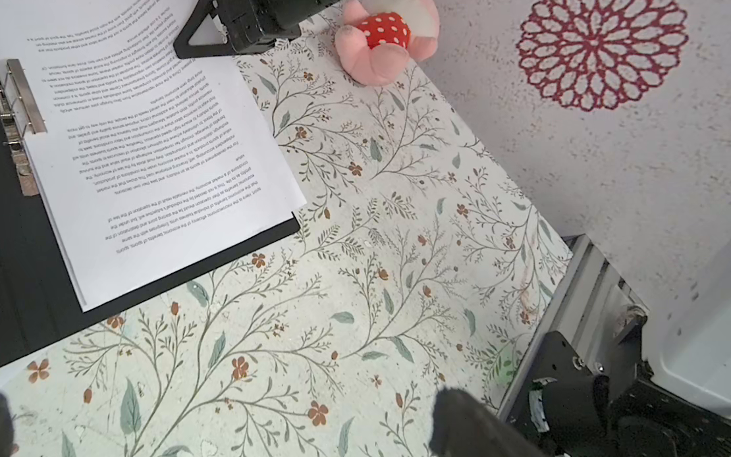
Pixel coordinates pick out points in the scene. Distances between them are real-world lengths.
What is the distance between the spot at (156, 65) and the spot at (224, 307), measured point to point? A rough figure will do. 0.24 meters
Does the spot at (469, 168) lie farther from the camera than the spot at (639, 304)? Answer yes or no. no
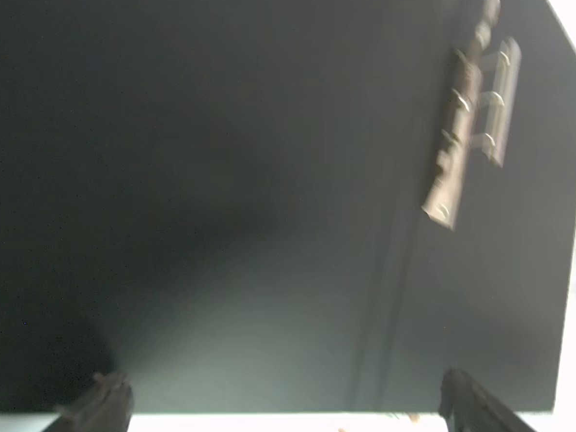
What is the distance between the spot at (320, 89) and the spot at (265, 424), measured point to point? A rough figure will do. 0.13 meters
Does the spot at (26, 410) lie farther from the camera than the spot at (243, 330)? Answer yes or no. no
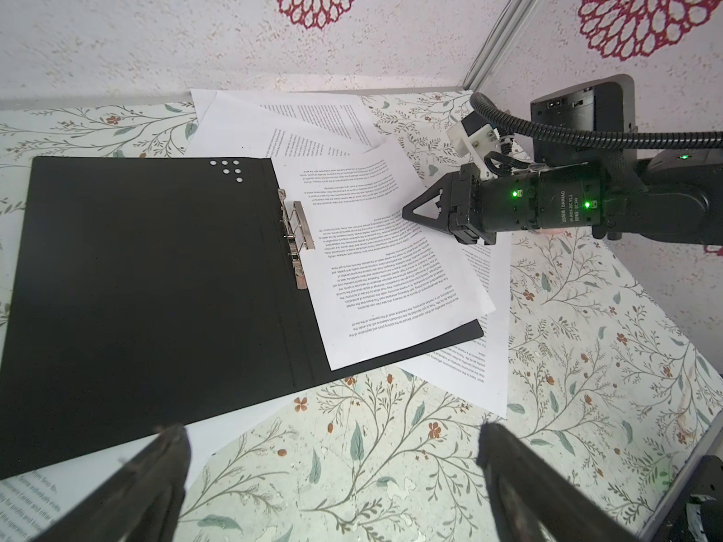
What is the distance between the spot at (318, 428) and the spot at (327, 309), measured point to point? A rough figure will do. 0.12 meters
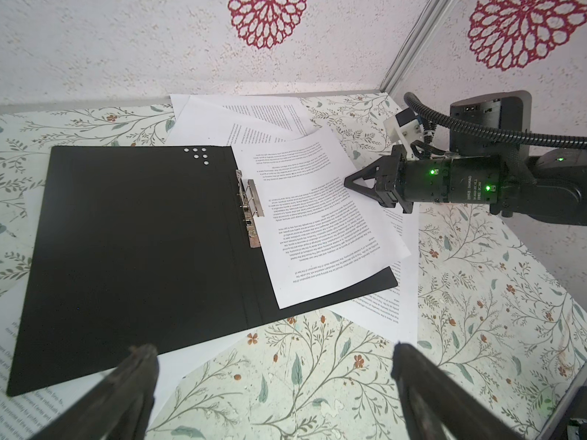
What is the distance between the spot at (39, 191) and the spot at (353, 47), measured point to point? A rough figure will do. 0.72 meters
